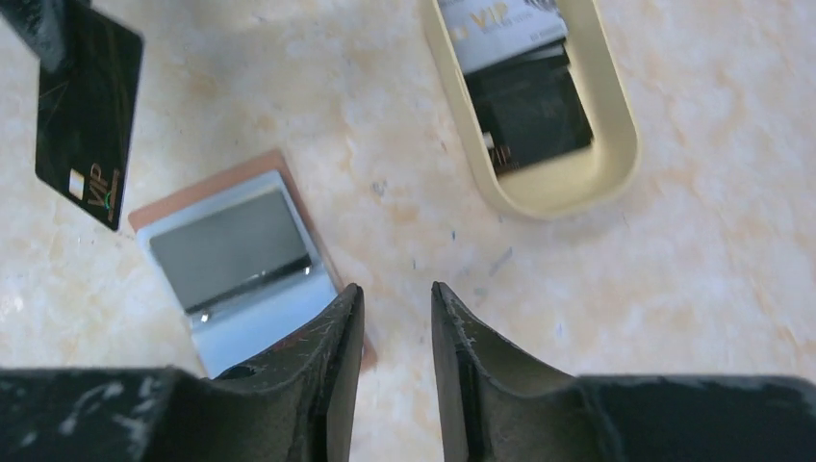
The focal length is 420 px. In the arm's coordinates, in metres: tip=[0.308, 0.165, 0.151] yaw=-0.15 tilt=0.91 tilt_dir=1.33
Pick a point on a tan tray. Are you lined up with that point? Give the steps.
Tan tray: at (548, 192)
Spot straight below the gripper: (375, 270)
Error right in the picture ≈ 0.123 m
Error up in the picture ≈ 0.056 m
Picture right, in the arm's axes = (cos(yaw), sin(yaw)) = (cos(-0.15), sin(-0.15)) = (0.989, -0.149)
Picture up, in the arm's axes = (-sin(yaw), cos(yaw)) = (0.149, 0.989)
Move = error right * picture right + error up * picture up = 0.123 * (0.989, -0.149) + 0.056 * (0.149, 0.989) = (0.130, 0.037) m
New position = tip + move = (0.308, 0.165) + (0.130, 0.037) = (0.438, 0.202) m
Length of the move = sqrt(0.130^2 + 0.037^2) = 0.135 m
Lined up (within 0.02 m)? 0.135 >= 0.02, so no
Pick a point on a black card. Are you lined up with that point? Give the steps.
Black card: at (86, 110)
Spot straight below the gripper: (375, 270)
Error right in the picture ≈ -0.120 m
Error up in the picture ≈ 0.068 m
Picture right, in the arm's axes = (cos(yaw), sin(yaw)) = (cos(-0.15), sin(-0.15)) = (0.989, -0.149)
Picture up, in the arm's axes = (-sin(yaw), cos(yaw)) = (0.149, 0.989)
Move = error right * picture right + error up * picture up = -0.120 * (0.989, -0.149) + 0.068 * (0.149, 0.989) = (-0.109, 0.085) m
New position = tip + move = (0.308, 0.165) + (-0.109, 0.085) = (0.199, 0.250) m
Length of the move = sqrt((-0.109)^2 + 0.085^2) = 0.138 m
Lined up (within 0.02 m)? 0.138 >= 0.02, so no
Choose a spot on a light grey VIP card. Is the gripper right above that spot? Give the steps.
Light grey VIP card: at (497, 29)
Spot straight below the gripper: (375, 270)
Error right in the picture ≈ 0.084 m
Error up in the picture ≈ 0.173 m
Picture right, in the arm's axes = (cos(yaw), sin(yaw)) = (cos(-0.15), sin(-0.15)) = (0.989, -0.149)
Picture up, in the arm's axes = (-sin(yaw), cos(yaw)) = (0.149, 0.989)
Move = error right * picture right + error up * picture up = 0.084 * (0.989, -0.149) + 0.173 * (0.149, 0.989) = (0.109, 0.159) m
New position = tip + move = (0.308, 0.165) + (0.109, 0.159) = (0.417, 0.324) m
Length of the move = sqrt(0.109^2 + 0.159^2) = 0.193 m
Lined up (within 0.02 m)? 0.193 >= 0.02, so no
